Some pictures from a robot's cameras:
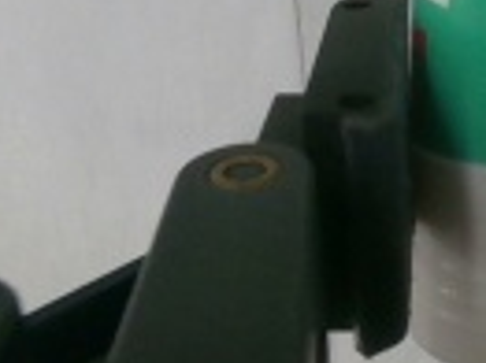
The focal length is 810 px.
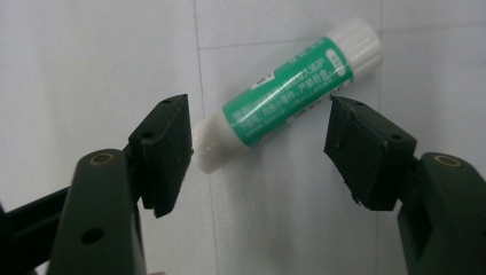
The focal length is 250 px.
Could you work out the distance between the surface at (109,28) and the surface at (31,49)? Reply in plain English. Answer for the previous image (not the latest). They're about 1.5 centimeters apart.
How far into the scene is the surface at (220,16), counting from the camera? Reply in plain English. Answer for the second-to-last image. It's 14.1 centimeters away.
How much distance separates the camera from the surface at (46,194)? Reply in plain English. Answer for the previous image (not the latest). 15.9 centimeters or so.
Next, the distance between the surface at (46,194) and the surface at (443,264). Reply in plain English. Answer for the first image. 9.5 centimeters
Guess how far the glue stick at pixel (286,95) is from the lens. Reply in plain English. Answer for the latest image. I'd estimate 11.0 centimeters.
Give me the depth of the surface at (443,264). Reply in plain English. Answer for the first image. About 8.2 centimeters.
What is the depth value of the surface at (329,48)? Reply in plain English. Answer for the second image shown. The surface at (329,48) sits about 10.7 centimeters away.
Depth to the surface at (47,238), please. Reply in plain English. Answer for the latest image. 6.6 centimeters.
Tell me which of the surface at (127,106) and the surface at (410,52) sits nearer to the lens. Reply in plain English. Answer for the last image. It looks like the surface at (410,52) is nearer.
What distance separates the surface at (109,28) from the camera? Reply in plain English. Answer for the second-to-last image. Somewhere near 14.7 centimeters.
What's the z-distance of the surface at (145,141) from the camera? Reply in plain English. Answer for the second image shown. Roughly 7.5 centimeters from the viewpoint.
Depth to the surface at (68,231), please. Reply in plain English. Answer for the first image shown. Approximately 16.0 centimeters.
